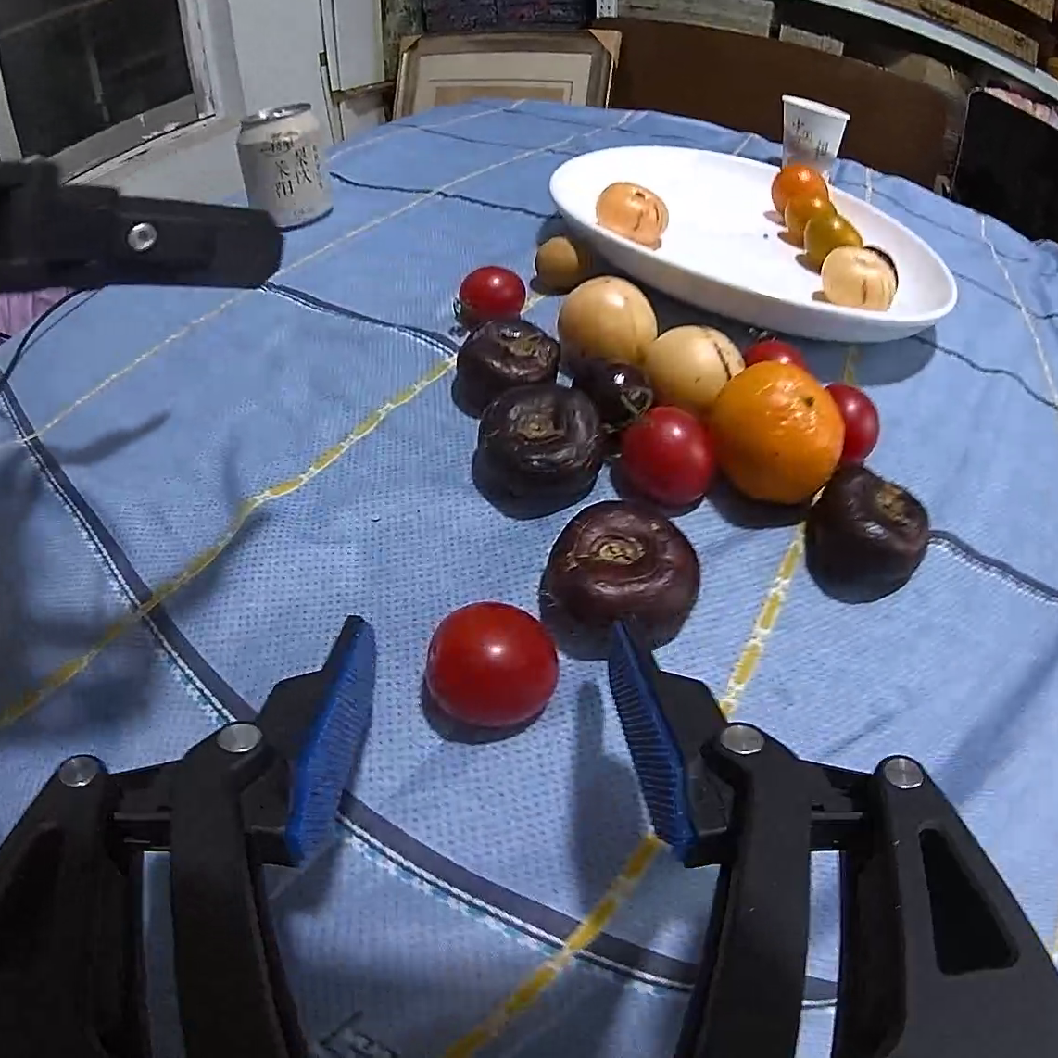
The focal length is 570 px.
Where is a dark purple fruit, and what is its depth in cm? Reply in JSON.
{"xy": [868, 533], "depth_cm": 14.6}
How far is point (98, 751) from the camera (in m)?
0.119
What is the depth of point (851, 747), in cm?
11.8
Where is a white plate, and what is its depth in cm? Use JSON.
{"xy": [724, 257], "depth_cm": 29.7}
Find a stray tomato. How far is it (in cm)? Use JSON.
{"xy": [492, 295], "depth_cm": 24.2}
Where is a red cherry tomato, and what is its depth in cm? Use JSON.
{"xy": [492, 662], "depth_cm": 12.0}
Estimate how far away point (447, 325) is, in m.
0.259
